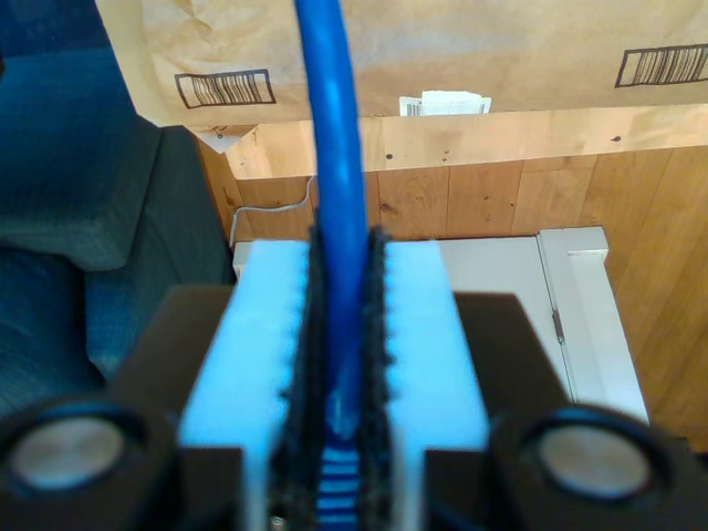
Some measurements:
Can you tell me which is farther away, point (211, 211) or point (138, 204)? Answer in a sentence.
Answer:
Of the pair point (211, 211) and point (138, 204), the one farther out is point (211, 211).
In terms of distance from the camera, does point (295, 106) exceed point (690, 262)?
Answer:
No
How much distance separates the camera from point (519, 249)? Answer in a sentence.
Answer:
In this image, the depth of point (519, 249) is roughly 2.13m.
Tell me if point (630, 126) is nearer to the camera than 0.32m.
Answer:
No
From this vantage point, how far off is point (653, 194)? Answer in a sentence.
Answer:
The distance between the lens and point (653, 194) is 1.96m.
